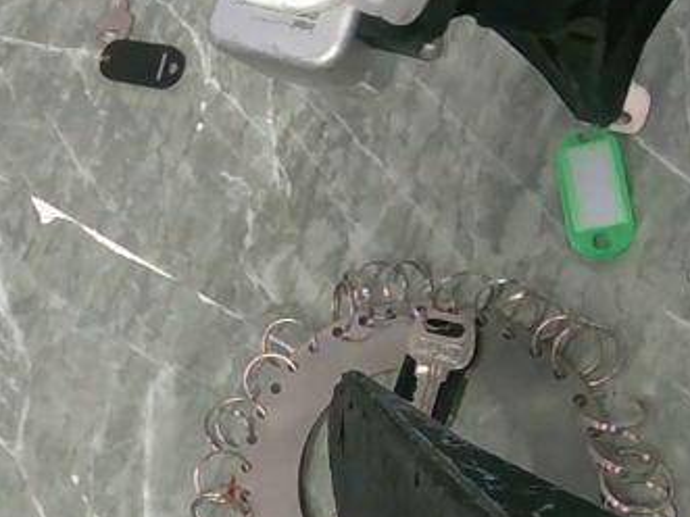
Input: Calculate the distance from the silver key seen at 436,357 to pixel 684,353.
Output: ~0.081 m
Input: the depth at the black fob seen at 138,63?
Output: ~0.443 m
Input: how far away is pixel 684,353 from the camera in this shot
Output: ~0.336 m
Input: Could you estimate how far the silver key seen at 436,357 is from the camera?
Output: ~0.350 m
